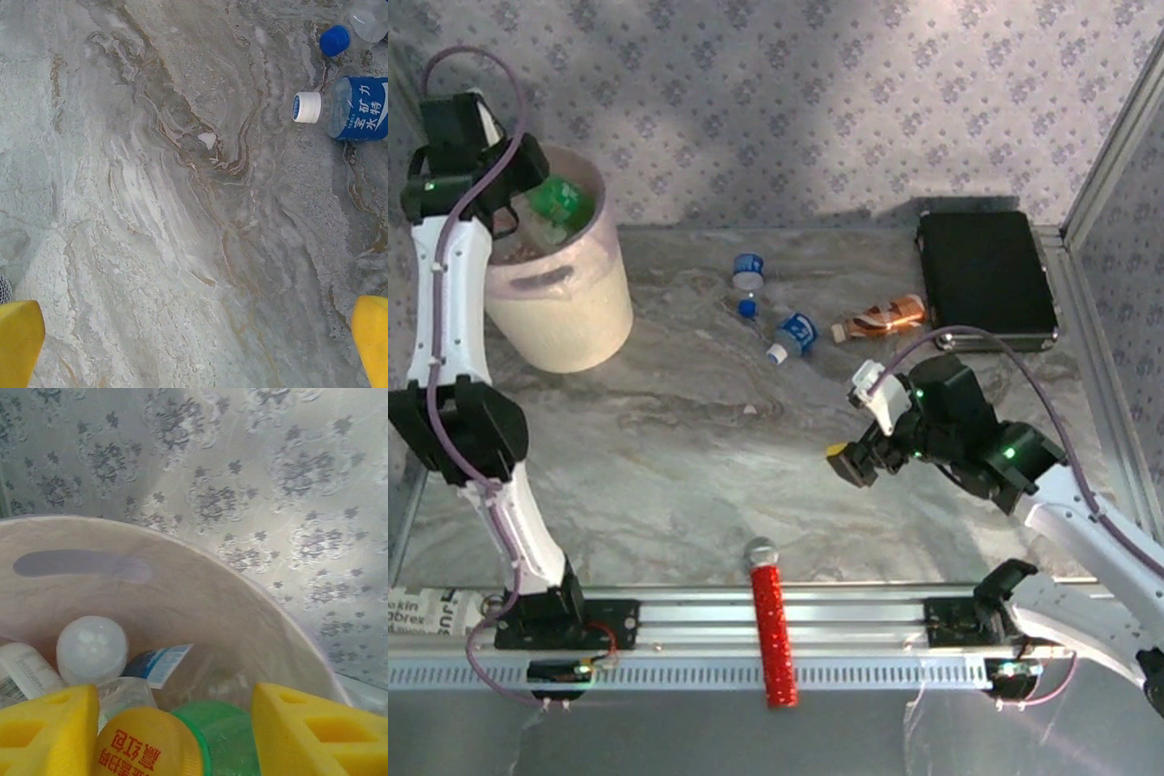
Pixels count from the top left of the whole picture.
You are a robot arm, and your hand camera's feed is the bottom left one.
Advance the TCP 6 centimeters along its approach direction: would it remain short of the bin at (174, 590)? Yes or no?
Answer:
Yes
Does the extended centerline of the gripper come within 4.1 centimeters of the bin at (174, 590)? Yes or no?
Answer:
Yes
